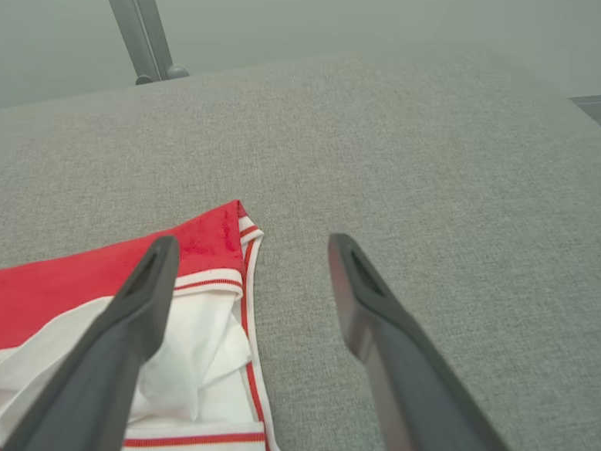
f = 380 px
ok so point column 51, row 30 and point column 421, row 229, which one is further away from the camera in this shot
Format: JSON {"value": "point column 51, row 30"}
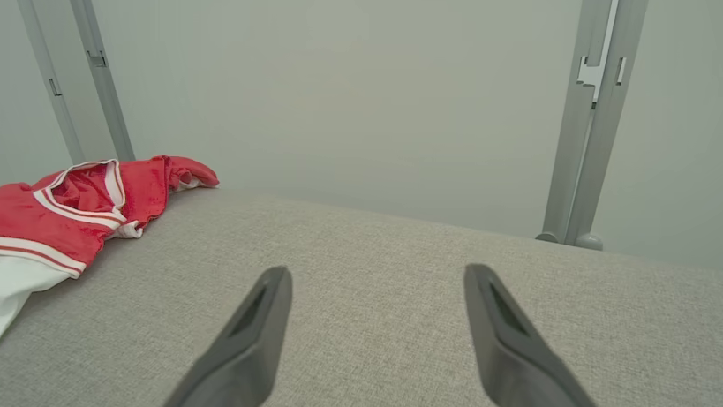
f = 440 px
ok so point column 176, row 250 and point column 300, row 109, which one is further away from the camera in this shot
Format: JSON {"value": "point column 300, row 109"}
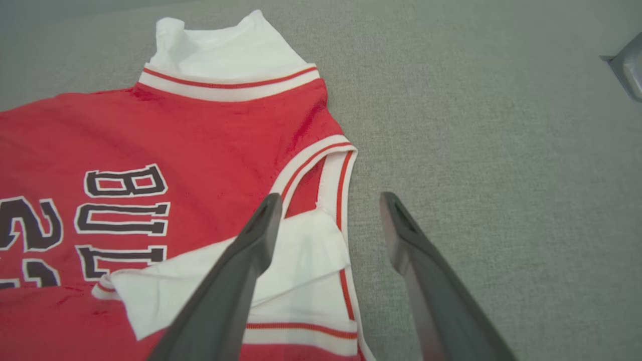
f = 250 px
ok so point column 342, row 120 and point column 126, row 271, which one is further away from the camera in this shot
Format: JSON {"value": "point column 342, row 120"}
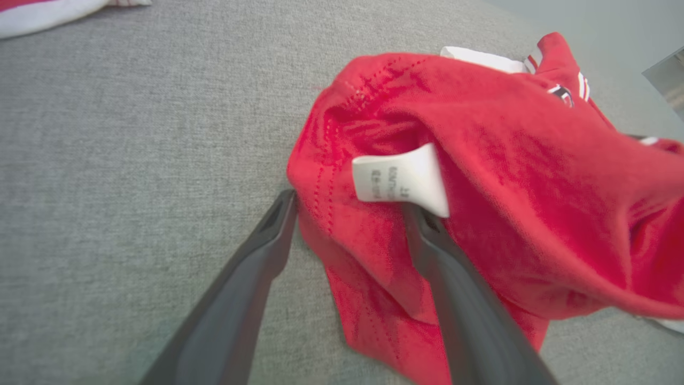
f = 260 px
ok so point column 380, row 41 and point column 232, row 152, which one is further away from the camera in this shot
Format: JSON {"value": "point column 380, row 41"}
